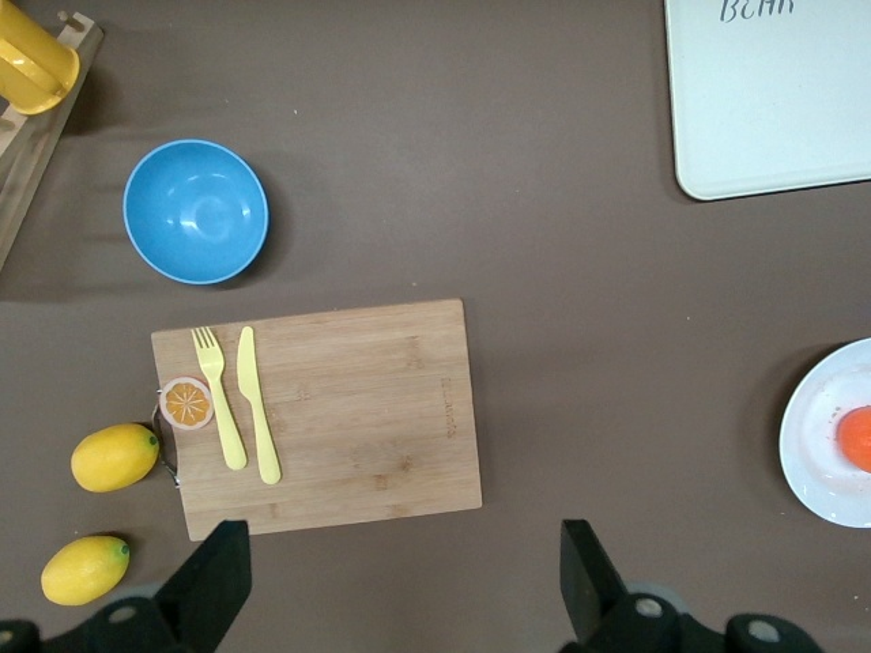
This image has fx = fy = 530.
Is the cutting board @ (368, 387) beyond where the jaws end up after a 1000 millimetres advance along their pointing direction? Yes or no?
no
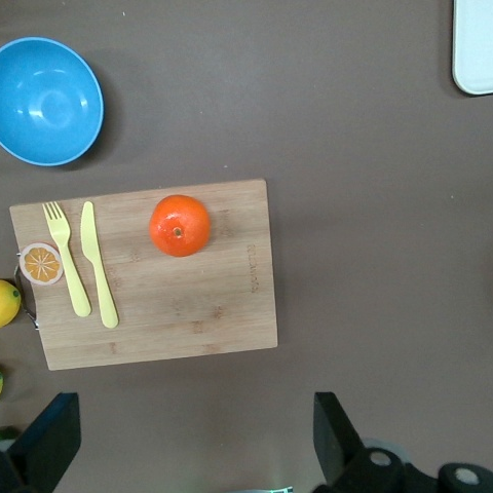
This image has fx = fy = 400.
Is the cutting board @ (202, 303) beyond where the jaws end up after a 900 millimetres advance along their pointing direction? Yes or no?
no
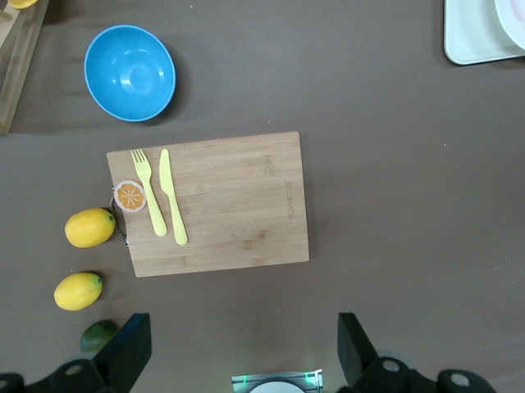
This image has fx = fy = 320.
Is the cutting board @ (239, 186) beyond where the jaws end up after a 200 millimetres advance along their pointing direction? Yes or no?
yes
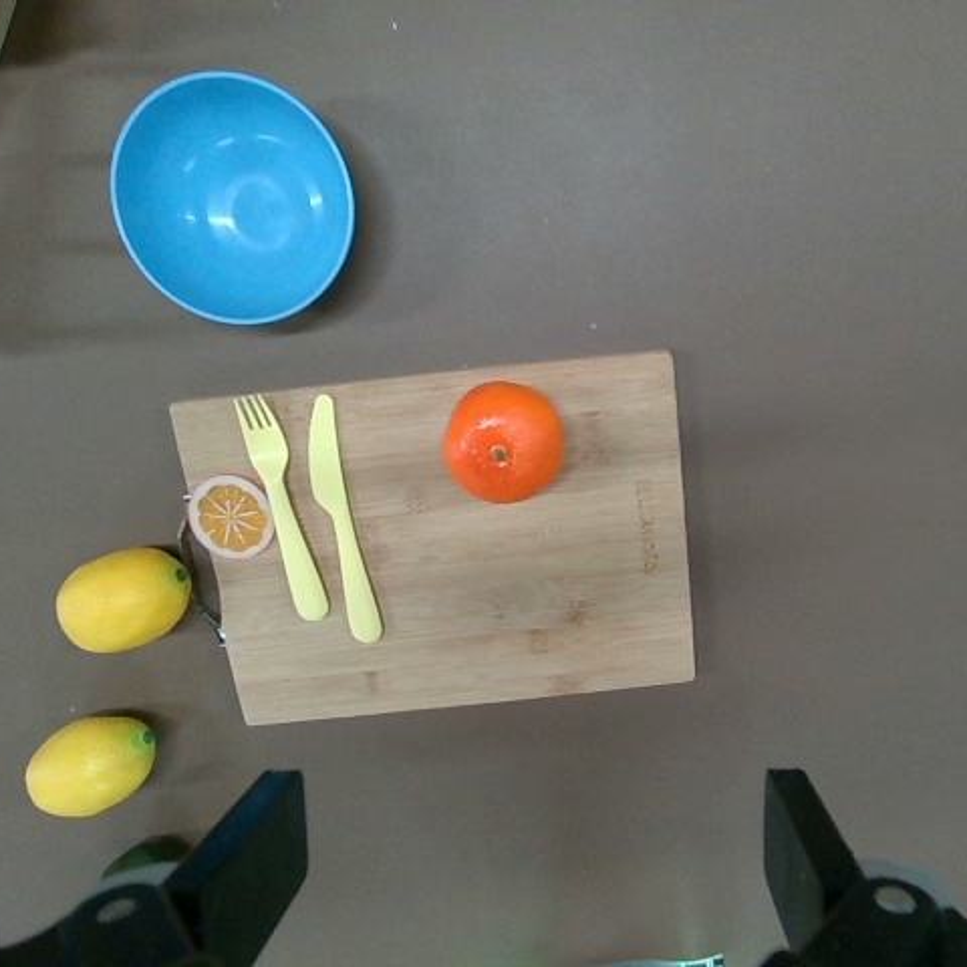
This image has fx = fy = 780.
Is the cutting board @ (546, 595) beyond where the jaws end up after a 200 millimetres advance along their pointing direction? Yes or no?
yes
